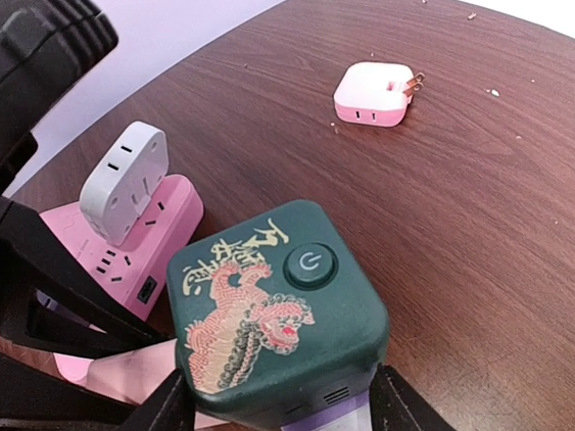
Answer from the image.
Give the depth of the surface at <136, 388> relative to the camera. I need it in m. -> 0.098 meters
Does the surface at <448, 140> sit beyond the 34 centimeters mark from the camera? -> no
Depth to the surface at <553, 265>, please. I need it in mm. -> 153 millimeters
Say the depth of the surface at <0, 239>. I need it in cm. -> 8.0 centimeters
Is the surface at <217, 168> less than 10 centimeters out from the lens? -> no
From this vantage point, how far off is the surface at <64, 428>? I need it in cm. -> 7.3 centimeters
